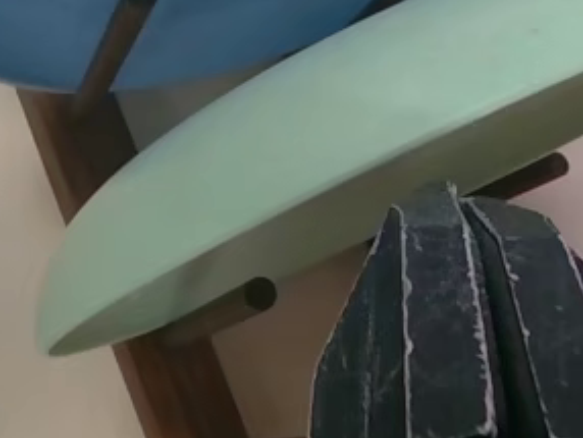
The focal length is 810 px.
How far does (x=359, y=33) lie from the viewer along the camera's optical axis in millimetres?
118

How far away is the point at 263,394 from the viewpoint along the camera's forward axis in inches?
9.41

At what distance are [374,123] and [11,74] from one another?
14.3cm

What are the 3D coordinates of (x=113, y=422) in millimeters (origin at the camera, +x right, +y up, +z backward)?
(-45, -52, -221)

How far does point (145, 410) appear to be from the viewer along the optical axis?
22.1cm

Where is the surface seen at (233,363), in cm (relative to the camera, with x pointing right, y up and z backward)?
(-1.6, -4.0, -23.8)

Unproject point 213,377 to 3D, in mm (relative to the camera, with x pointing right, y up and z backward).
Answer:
(-21, -42, -229)

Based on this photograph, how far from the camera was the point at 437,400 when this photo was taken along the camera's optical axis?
61 millimetres

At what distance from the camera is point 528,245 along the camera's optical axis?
0.253 ft

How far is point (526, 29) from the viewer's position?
10.0cm

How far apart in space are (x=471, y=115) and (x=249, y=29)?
174 mm

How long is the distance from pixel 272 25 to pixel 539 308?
0.200 m

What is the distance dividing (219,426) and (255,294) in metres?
0.050

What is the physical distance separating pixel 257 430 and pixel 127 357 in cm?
4.3

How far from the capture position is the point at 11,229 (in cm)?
22.4

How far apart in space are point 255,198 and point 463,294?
3.7 centimetres

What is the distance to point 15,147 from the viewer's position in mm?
228

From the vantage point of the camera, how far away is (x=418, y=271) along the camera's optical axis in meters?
0.072
